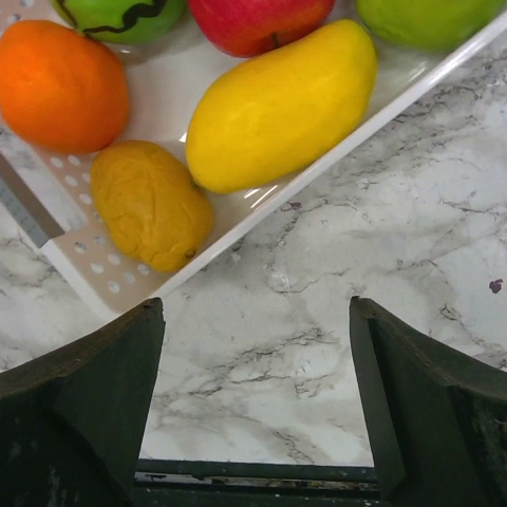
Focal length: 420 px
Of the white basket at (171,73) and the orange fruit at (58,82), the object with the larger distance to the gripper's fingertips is the white basket.
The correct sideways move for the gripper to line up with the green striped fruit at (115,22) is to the left.
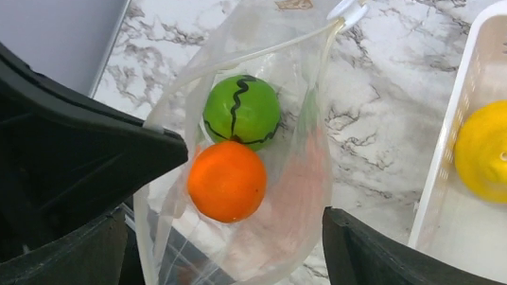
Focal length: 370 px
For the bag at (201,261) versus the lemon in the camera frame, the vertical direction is down.
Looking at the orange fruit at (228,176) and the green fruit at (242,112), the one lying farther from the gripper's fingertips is the green fruit.
